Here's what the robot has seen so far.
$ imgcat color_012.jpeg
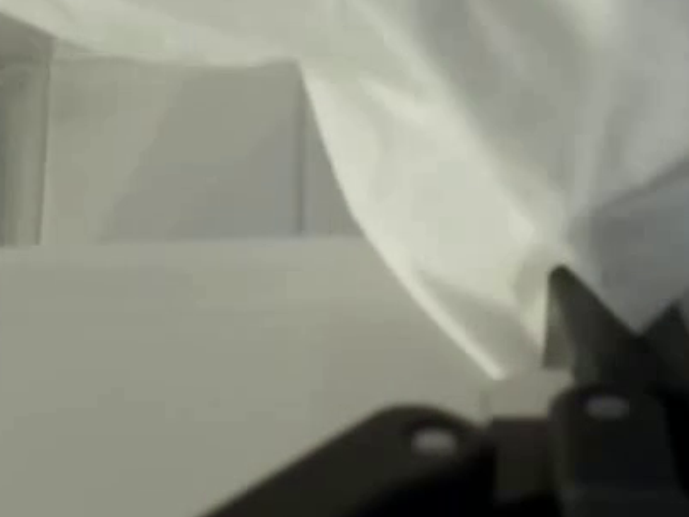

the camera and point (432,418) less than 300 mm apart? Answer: Yes
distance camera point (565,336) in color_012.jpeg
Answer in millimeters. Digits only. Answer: 152
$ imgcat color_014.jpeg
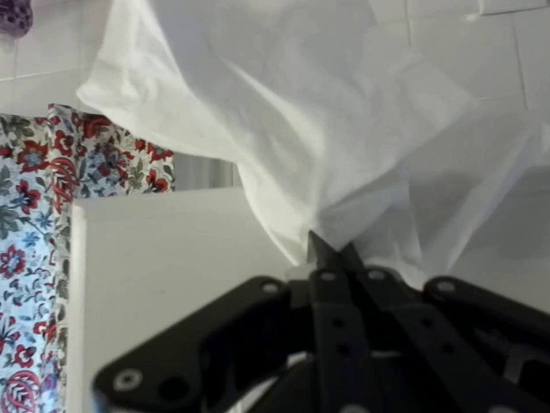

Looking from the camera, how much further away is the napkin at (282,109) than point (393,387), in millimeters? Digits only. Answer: 85
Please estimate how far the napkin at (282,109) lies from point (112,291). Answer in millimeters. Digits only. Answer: 118
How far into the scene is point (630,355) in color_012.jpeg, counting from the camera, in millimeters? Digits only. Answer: 140
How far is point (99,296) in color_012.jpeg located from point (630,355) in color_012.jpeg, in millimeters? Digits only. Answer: 87
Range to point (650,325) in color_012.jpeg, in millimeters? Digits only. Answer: 148
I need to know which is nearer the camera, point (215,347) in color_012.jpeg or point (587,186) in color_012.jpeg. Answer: point (587,186) in color_012.jpeg
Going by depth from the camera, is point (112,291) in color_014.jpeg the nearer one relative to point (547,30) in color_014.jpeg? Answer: Yes
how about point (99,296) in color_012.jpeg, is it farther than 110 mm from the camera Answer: Yes
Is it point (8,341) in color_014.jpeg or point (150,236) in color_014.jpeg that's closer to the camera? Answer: point (150,236) in color_014.jpeg
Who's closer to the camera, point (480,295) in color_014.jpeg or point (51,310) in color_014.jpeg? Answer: point (480,295) in color_014.jpeg
